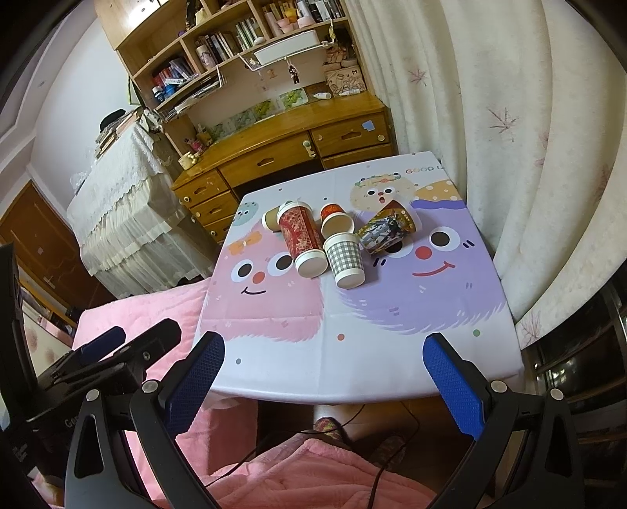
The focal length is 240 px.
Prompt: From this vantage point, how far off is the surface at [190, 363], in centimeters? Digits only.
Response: 8.3

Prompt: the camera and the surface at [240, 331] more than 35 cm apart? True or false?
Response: True.

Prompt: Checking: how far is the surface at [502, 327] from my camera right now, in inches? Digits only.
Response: 12.7

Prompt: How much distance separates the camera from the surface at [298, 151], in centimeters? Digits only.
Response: 106.5

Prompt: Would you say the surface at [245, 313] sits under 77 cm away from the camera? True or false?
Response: True.

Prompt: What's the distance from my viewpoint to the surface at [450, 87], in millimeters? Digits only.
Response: 368

